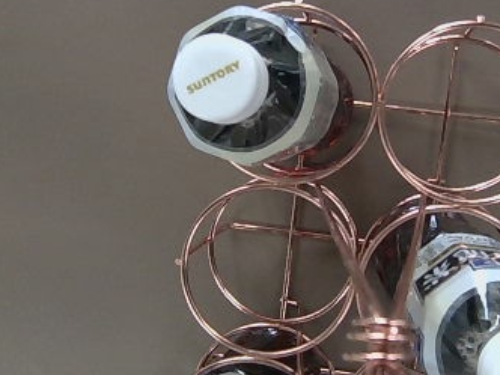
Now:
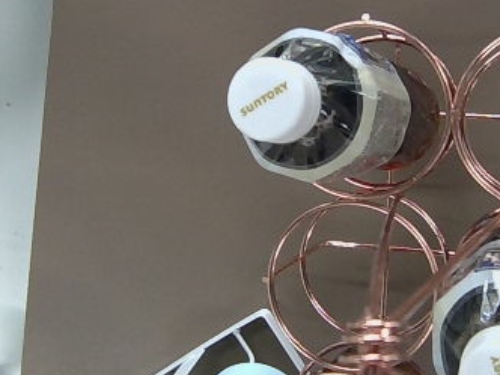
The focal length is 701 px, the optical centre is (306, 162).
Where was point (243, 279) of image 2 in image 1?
[162, 347]
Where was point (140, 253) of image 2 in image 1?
[50, 320]
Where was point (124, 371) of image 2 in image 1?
out of view
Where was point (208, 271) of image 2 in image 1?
[128, 340]
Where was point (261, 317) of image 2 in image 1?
out of view
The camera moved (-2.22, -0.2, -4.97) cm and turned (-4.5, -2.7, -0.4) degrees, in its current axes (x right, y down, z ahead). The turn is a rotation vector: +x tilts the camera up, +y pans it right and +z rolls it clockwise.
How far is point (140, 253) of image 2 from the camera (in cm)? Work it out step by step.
In image 1: (50, 320)
Lens distortion: small
With the camera's turn undone = (50, 320) rotated by (4.5, 2.7, 0.4) degrees = (89, 259)
Parallax in x = 89 - 140 = -51 px
Pixels from centre = 89 - 306 = -217 px
Depth = (focal length × move right - pixels from centre × move ahead) / parallax = (701 × (-2.22) - (-217) × (-4.97)) / (-51) = (-1556.22 - 1078.49) / (-51) = -2634.71 / (-51) = 51.7 cm
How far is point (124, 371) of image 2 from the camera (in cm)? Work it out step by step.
In image 1: out of view, so can't triangulate
Depth by eye ≈ 53.6 cm
